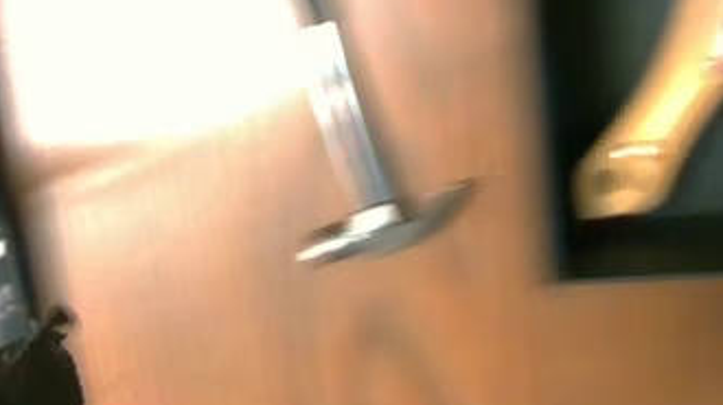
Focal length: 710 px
The distance from the camera to pixel (649, 152) is 11.0 inches.
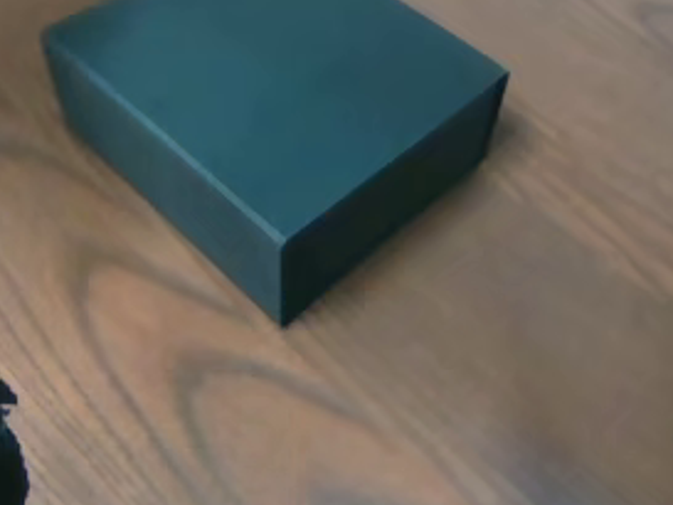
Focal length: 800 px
The distance from the camera to pixel (38, 286) is 17.9 inches.
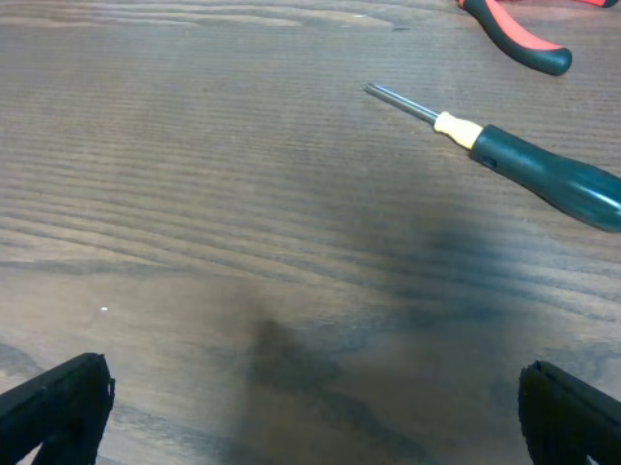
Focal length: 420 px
The distance from the camera to pixel (562, 171) is 7.2 inches.
